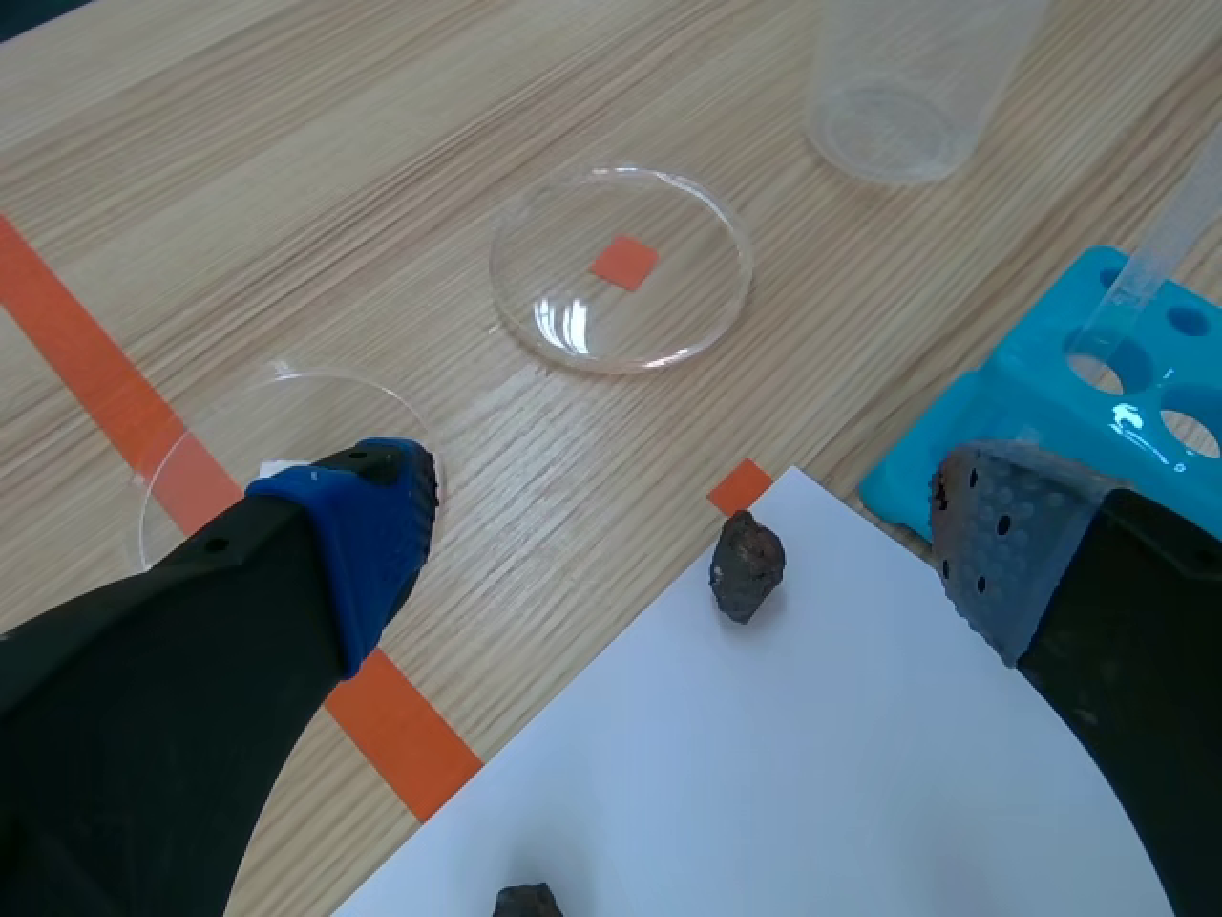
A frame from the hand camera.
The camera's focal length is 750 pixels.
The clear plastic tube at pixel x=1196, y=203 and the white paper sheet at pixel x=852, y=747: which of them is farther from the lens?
white paper sheet
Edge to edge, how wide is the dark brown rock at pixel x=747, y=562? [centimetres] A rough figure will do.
2
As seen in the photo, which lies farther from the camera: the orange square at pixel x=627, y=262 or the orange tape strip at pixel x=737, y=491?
orange square
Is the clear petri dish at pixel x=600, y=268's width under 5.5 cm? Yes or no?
No
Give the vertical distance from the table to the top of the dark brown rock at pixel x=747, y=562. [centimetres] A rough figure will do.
2
